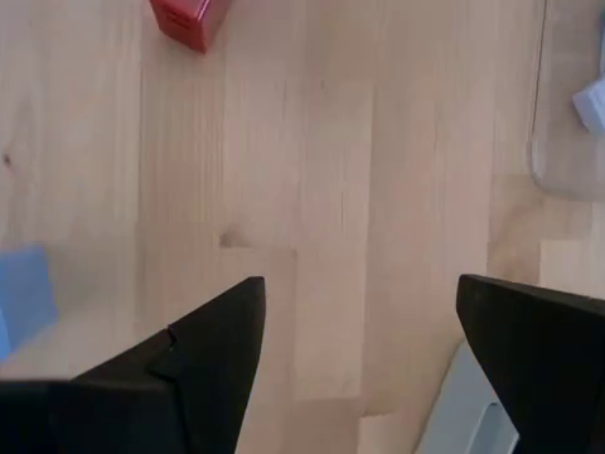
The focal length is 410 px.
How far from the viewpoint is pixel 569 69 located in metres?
0.297

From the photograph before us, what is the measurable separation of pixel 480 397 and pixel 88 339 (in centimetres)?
23.3

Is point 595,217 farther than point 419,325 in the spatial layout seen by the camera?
Yes

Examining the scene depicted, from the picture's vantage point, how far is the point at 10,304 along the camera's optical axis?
189mm

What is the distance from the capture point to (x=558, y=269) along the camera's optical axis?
0.304 m

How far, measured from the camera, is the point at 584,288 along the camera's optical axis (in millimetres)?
310

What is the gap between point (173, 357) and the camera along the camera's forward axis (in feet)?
0.213

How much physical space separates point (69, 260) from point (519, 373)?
0.234 metres

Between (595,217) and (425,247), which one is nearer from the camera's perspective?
(425,247)

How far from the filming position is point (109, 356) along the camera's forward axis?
9.55 inches

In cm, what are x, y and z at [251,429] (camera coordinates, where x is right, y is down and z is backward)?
(-3.2, 12.8, -26.1)

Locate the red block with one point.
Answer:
(189, 19)

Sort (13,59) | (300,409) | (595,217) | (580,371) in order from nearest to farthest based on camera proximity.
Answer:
(580,371) < (13,59) < (300,409) < (595,217)

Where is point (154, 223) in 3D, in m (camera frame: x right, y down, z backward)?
(-0.086, -0.002, -0.244)

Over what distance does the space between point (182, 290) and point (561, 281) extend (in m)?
0.279

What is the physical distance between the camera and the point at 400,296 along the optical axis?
0.911ft

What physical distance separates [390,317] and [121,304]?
16.8 cm

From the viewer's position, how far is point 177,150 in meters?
0.244
